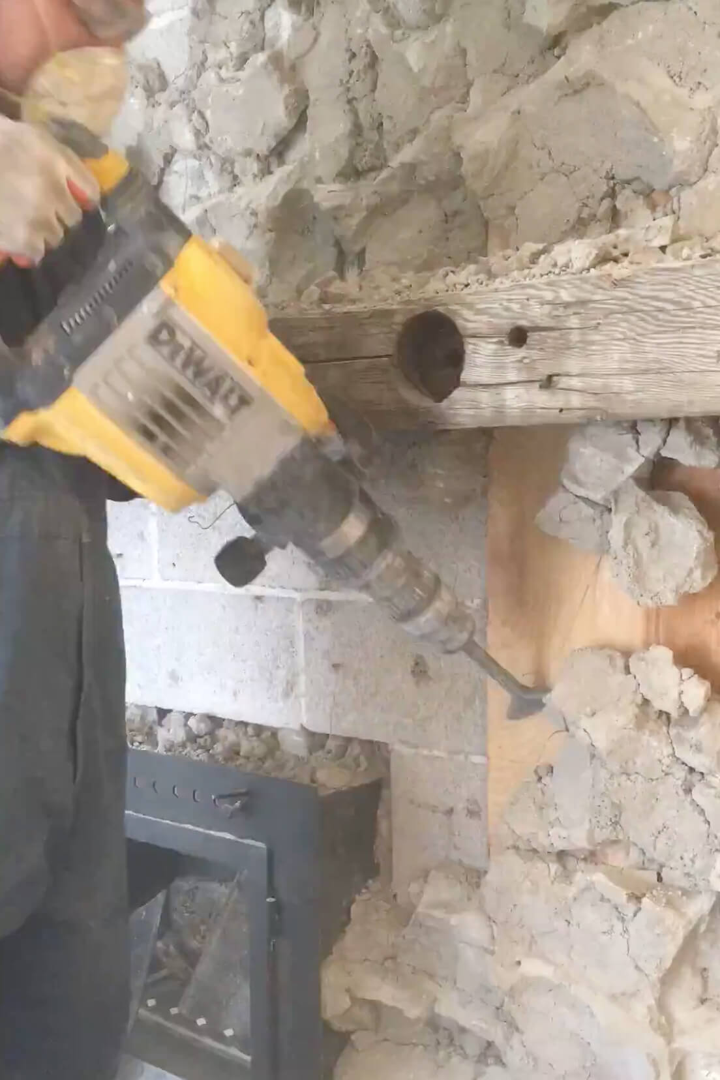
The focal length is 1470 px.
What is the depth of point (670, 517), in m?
2.335
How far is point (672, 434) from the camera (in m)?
2.289
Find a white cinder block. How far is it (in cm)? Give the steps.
Location: (387, 681)
Edges: (304, 638), (484, 731)
Span in the image = √((484 - 304)² + (731 - 638)²) = 203 px
Physical span ≈ 37.7 cm
Depth = focal length × physical span / span in the image = 1470 × 37.7 / 203 = 273.0 cm
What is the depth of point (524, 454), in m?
2.548
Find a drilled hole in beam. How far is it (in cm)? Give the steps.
Location: (431, 354)
Edges: (423, 311), (439, 401)
Span in the image = √((439 - 423)² + (401 - 311)²) = 91 px
Physical span ≈ 15.0 cm
Depth = focal length × physical span / span in the image = 1470 × 15.0 / 91 = 242.3 cm
